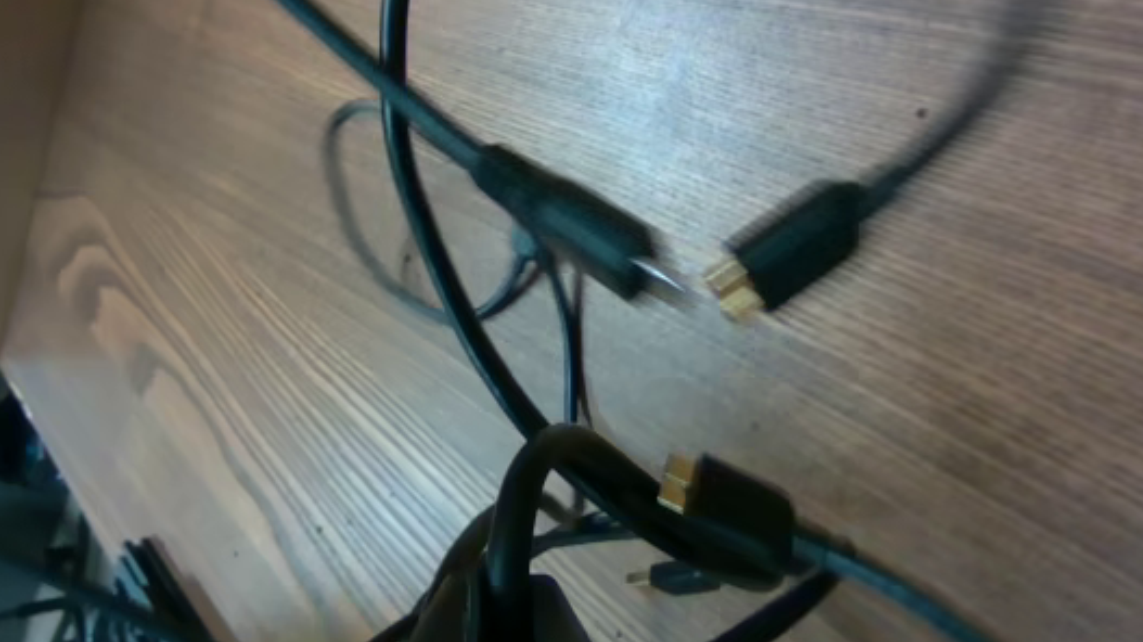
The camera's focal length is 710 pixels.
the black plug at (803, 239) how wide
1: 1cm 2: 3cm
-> 2
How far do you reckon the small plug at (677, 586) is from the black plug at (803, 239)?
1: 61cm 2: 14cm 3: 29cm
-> 2
